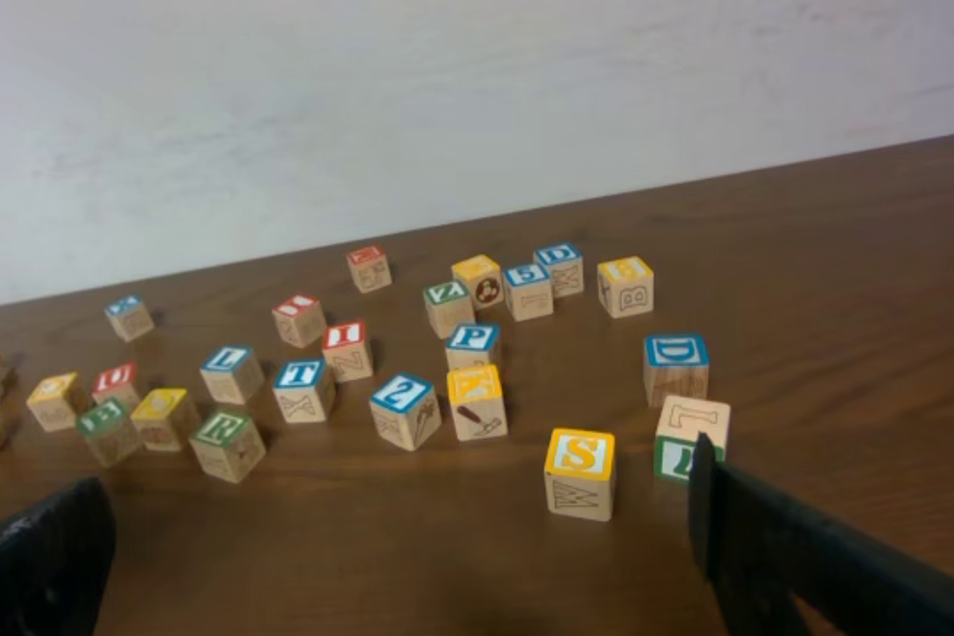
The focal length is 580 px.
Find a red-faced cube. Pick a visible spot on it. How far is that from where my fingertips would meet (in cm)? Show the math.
Where the fingertips would meet: at (392, 526), depth ≈ 9.5 cm
Red-faced cube: at (347, 350), depth ≈ 40.2 cm
Ahead = object depth - fingertip depth = 40.2 - 9.5 = 30.7 cm
Right of the fingertips ≈ -3.2 cm
Down from the fingertips ≈ -1.0 cm
Straight-line distance = √(ahead² + right² + down²) = √(30.7² + (-3.2)² + (-1.0)²) = 30.9 cm
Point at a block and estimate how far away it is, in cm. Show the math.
Pixel: (582, 449)
Edges: (576, 516), (584, 432)
Apparent size = √((584 - 576)² + (516 - 432)²) = 84 px
Actual size ≈ 4.1 cm
Depth = focal length × actual size / apparent size = 580 × 4.1 / 84 = 28.3 cm
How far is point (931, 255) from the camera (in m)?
0.398
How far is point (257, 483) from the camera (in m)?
0.349
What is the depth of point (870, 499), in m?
0.257
